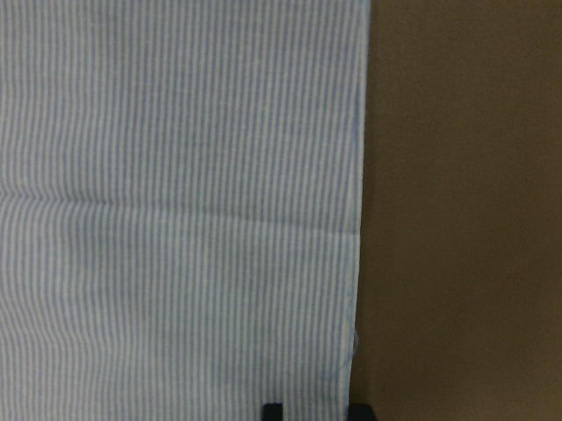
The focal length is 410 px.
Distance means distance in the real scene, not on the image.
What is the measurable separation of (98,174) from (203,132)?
0.130 ft

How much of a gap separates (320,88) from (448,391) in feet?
0.39

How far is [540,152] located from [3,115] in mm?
185

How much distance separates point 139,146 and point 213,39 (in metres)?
0.04

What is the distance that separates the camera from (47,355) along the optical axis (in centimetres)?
15.2

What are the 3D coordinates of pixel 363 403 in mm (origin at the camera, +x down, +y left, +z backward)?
(73, -31, -152)

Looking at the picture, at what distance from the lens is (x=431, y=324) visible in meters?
0.15

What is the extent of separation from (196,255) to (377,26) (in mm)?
99

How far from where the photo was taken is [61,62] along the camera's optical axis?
5.40 inches

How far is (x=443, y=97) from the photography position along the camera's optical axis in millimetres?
137

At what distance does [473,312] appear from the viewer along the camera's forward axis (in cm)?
14.6

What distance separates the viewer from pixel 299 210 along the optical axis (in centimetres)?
14.1

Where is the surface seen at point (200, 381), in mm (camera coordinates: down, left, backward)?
(63, 30, -149)

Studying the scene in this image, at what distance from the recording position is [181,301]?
0.14 metres

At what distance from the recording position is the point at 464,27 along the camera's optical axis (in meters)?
0.13

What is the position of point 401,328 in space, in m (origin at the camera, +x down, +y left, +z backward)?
(0.044, -0.044, -0.148)

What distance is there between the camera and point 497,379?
14.9 centimetres

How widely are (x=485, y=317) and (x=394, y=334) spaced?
33 millimetres
